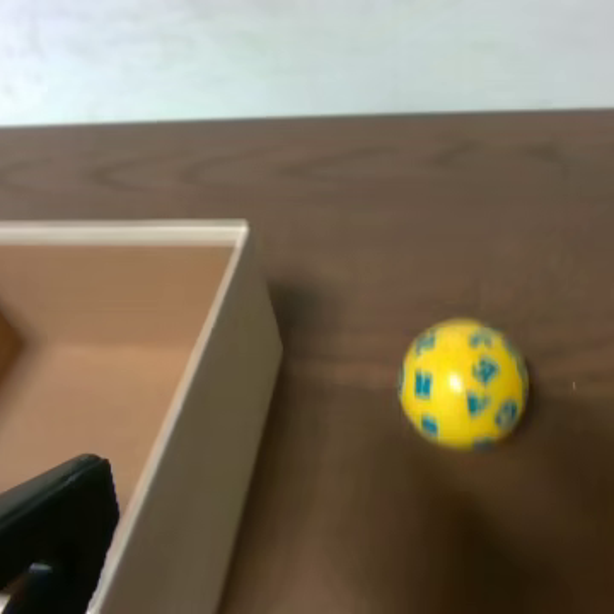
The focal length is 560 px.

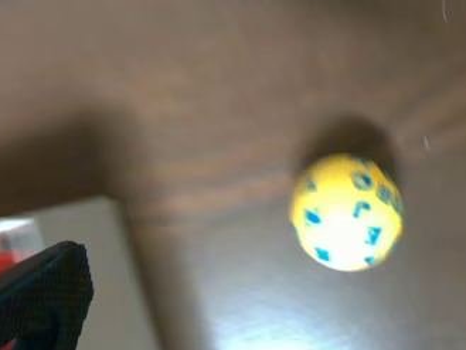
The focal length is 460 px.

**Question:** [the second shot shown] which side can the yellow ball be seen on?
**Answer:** right

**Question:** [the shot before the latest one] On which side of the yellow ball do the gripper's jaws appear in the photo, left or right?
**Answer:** left

